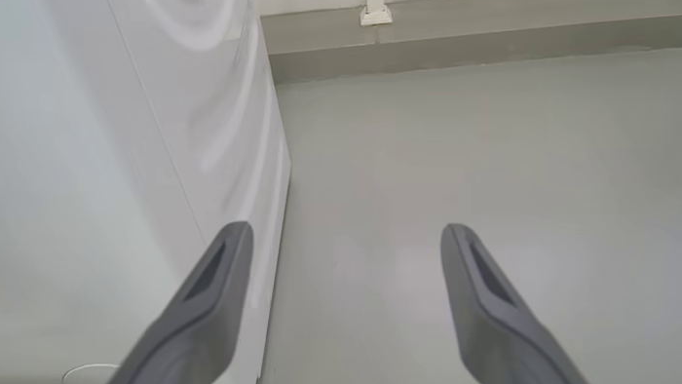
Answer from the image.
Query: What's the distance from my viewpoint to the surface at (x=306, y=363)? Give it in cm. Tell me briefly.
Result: I'd say 54.8 cm.
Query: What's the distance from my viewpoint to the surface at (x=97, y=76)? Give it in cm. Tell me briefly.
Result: I'd say 25.4 cm.
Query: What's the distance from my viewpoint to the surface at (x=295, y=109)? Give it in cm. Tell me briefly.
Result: I'd say 100.9 cm.
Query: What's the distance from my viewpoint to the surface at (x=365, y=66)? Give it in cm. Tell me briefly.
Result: I'd say 107.4 cm.
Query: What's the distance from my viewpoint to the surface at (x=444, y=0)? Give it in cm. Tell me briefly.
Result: I'd say 121.3 cm.
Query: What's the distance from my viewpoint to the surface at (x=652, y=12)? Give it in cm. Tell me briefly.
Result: I'd say 101.9 cm.
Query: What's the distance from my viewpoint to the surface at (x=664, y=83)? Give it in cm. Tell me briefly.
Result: Looks like 92.6 cm.
